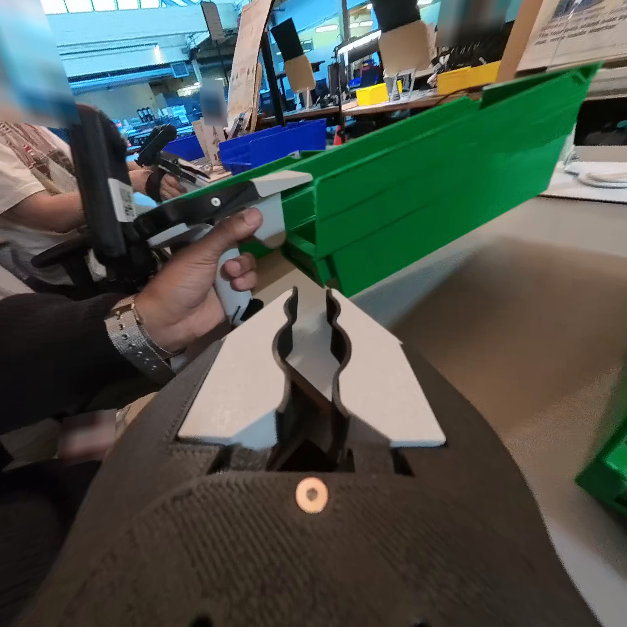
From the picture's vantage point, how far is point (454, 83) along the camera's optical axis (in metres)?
1.56

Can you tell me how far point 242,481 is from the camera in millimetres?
52

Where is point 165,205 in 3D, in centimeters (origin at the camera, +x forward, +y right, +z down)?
(19.2, -10.8, -7.8)

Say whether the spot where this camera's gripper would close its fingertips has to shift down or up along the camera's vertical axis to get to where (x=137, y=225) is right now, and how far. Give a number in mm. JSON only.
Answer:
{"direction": "up", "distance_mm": 51}

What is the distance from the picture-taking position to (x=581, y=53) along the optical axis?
31.2cm

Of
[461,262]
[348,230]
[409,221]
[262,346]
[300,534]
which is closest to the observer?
[300,534]

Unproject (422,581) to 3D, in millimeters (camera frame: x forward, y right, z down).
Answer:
(40, 17, 41)

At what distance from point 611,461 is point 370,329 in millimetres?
116

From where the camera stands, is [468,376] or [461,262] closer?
[468,376]

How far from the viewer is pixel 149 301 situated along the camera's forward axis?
0.692 feet

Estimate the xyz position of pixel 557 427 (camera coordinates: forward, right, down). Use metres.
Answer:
(0.168, 0.156, 0.073)

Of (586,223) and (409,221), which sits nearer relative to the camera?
(409,221)

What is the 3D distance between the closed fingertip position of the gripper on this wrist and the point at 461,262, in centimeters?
24.8

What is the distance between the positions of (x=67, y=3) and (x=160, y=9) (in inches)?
54.53

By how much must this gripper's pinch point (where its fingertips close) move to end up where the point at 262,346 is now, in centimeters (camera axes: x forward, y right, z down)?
(-6.1, -1.8, 2.6)

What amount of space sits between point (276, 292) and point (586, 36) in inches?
18.63

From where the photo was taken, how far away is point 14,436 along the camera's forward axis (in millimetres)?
662

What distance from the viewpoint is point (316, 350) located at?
0.25m

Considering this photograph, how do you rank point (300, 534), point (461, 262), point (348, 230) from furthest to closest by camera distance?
point (461, 262) > point (348, 230) > point (300, 534)

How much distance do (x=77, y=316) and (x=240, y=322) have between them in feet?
0.41

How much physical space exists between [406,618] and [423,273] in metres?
0.32

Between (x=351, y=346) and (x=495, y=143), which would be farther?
(x=495, y=143)

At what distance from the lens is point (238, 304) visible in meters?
0.25

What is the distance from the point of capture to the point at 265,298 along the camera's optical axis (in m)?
0.34

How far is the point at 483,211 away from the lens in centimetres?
24.5

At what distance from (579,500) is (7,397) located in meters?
0.38

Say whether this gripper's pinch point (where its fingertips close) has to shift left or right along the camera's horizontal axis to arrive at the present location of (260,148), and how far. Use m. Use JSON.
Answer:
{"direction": "left", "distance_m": 0.146}
